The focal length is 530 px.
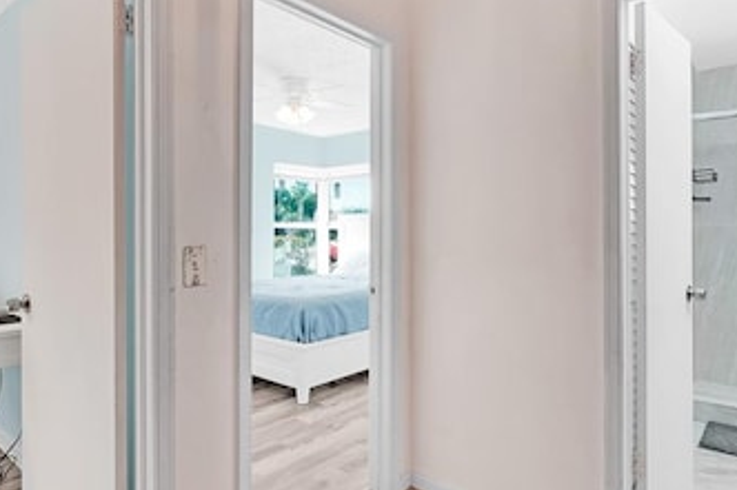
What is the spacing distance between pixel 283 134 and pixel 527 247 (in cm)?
496

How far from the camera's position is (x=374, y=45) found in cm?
224

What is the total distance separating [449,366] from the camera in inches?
90.7

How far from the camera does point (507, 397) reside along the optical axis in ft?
6.96

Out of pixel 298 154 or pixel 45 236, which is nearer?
pixel 45 236

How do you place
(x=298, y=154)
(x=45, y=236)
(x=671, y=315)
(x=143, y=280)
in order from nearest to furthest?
(x=143, y=280)
(x=45, y=236)
(x=671, y=315)
(x=298, y=154)

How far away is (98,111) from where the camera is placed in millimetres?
1497

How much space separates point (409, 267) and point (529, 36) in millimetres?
1060

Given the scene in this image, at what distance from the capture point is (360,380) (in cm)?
418

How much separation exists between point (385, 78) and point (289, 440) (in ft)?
6.56

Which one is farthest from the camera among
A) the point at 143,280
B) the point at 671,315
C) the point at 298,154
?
the point at 298,154

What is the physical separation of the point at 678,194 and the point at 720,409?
1847 millimetres

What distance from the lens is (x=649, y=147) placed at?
192 centimetres

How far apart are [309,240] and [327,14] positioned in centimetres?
520

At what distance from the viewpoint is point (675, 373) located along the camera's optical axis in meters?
2.15

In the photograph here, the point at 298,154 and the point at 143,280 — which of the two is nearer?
the point at 143,280

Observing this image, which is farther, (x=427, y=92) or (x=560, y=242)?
(x=427, y=92)

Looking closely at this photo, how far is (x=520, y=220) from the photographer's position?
205 centimetres

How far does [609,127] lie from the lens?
1.81 meters

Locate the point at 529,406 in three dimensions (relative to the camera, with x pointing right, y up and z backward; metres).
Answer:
(0.61, -0.61, -2.07)

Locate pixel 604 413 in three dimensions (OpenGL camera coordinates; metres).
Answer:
(0.81, -0.57, -1.87)

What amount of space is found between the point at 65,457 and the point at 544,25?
2.21 m

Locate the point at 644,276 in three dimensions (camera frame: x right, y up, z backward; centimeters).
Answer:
(97, -10, -190)
